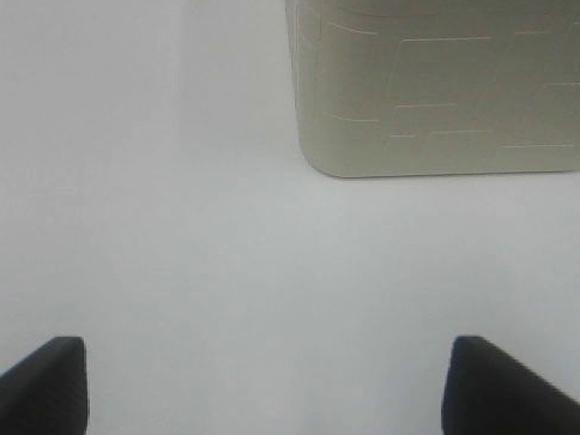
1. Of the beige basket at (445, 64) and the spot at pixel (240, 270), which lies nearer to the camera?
Between the beige basket at (445, 64) and the spot at pixel (240, 270), the one more in the foreground is the beige basket at (445, 64).
